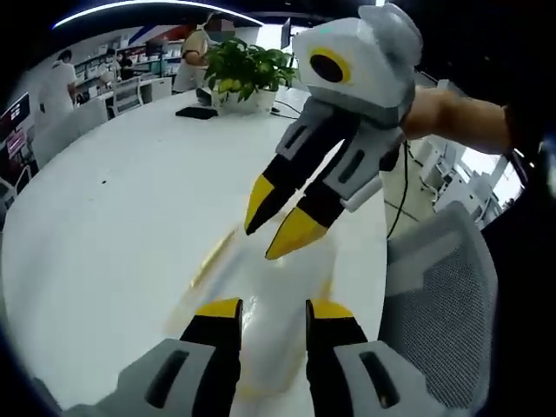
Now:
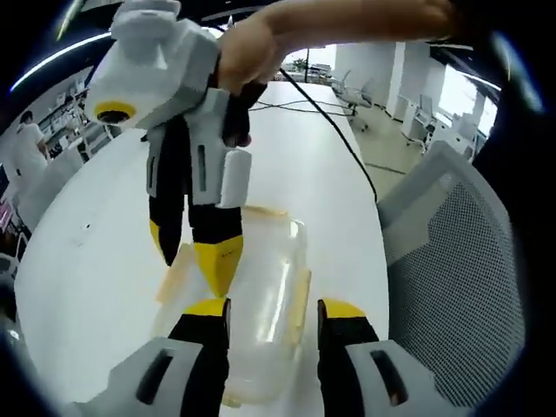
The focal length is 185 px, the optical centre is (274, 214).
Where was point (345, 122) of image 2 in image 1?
hidden
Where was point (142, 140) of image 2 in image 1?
[177, 114]
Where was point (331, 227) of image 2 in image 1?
[345, 252]
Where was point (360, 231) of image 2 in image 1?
[369, 263]
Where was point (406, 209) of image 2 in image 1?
[411, 254]
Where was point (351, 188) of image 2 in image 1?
[368, 221]
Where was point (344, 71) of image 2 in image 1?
hidden
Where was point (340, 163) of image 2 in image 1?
hidden
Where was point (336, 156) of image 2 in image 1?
hidden
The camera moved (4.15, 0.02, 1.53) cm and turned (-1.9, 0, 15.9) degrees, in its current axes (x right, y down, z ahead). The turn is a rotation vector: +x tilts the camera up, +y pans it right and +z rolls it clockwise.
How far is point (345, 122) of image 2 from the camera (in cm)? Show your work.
In image 1: hidden, so can't triangulate
Depth by eye ≈ 59.2 cm
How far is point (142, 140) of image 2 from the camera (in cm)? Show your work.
In image 1: (177, 114)
Lens distortion: too large to triangulate
Depth by eye ≈ 53.9 cm
